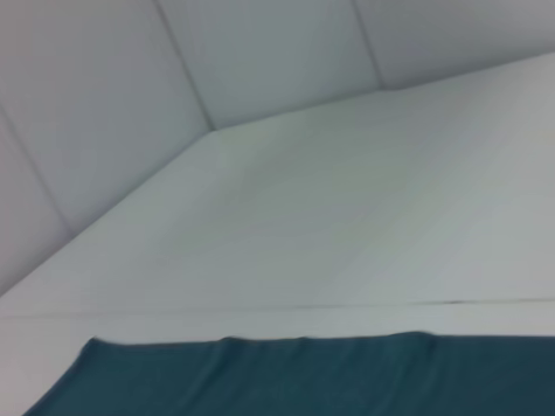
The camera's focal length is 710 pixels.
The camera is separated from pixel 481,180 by 0.73 m.
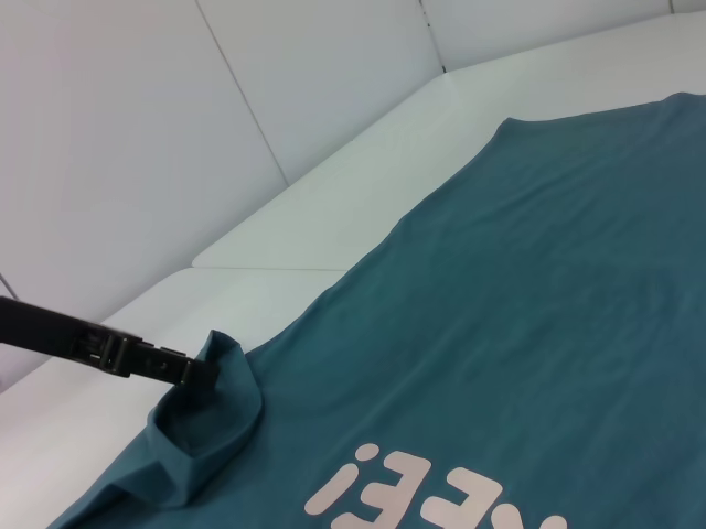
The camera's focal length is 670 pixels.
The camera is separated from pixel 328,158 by 1.04 m.
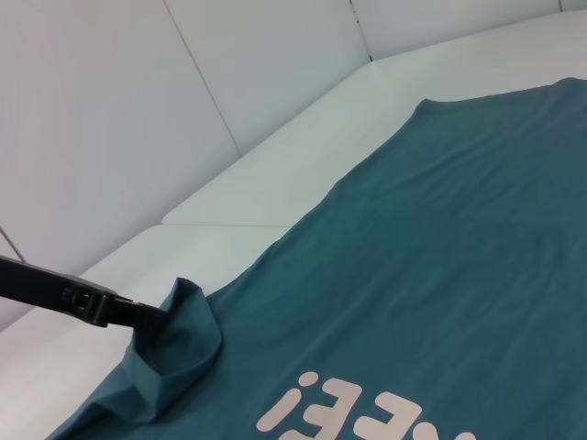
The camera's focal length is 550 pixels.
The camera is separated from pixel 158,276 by 0.66 m.
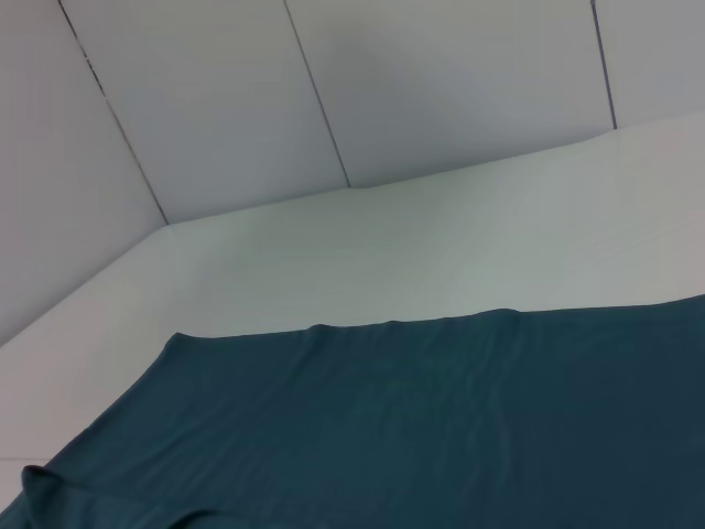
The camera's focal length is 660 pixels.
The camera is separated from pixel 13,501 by 0.56 m.
